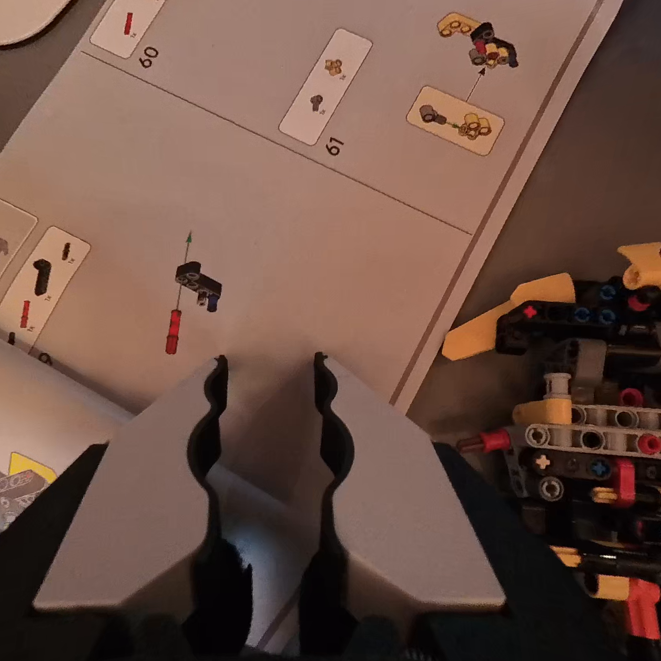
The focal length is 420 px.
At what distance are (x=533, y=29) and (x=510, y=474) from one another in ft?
0.600

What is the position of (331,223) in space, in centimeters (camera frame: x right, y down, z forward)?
(-0.1, -4.0, 17.5)

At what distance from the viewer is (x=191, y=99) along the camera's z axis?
0.186 meters

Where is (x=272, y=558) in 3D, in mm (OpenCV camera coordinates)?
(-19, 74, 127)

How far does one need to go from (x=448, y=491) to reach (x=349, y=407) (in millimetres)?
32

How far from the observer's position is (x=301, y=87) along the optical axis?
192mm

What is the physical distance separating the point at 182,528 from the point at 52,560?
0.068 feet

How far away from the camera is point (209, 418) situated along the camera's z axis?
0.097 m

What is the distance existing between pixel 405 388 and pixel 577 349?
0.175 feet

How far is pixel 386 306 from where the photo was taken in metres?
0.167

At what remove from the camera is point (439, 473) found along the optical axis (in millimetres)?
86

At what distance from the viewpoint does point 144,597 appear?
2.17 inches

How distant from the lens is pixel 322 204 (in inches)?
6.98

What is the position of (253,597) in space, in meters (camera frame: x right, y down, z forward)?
(-0.025, 0.086, 0.122)

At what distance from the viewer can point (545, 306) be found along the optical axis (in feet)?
0.493

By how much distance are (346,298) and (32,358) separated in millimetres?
117

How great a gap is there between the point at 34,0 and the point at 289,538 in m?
0.248

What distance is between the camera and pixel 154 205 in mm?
170
